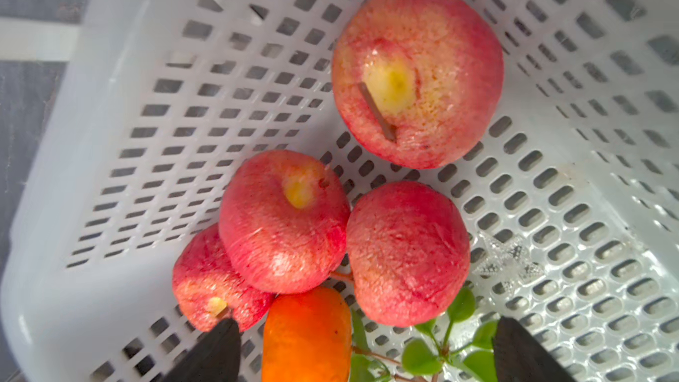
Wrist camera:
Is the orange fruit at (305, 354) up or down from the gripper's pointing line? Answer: Down.
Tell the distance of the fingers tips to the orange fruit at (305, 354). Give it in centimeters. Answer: 7.4 centimeters.
